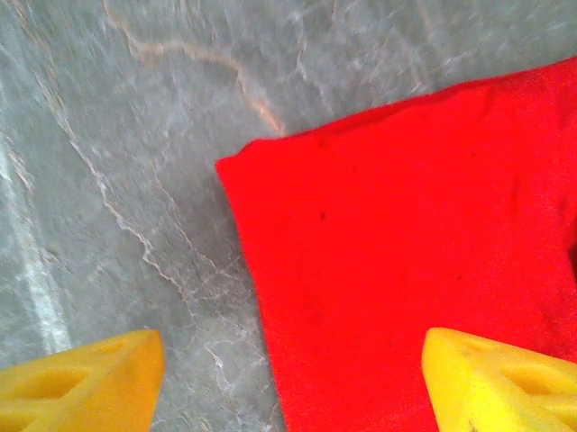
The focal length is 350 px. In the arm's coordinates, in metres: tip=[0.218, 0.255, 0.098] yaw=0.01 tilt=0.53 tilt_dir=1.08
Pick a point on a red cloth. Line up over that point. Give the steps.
Red cloth: pixel (401, 220)
Where the gripper would land: (247, 285)
Error right in the picture ~ 0.081 m
Error up in the picture ~ 0.031 m
Picture right, in the arm's axes = (cos(yaw), sin(yaw)) = (cos(0.01), sin(0.01)) = (1.000, 0.010)
Picture up, in the arm's axes = (-sin(yaw), cos(yaw)) = (-0.010, 1.000)
Move = error right * picture right + error up * picture up = 0.081 * (1.000, 0.010) + 0.031 * (-0.010, 1.000) = (0.081, 0.032) m
New position = tip + move = (0.218, 0.255) + (0.081, 0.032) = (0.299, 0.287) m
Length of the move = sqrt(0.081**2 + 0.032**2) = 0.087 m
Already lined up (within 0.02 m)? 0.087 >= 0.02, so no
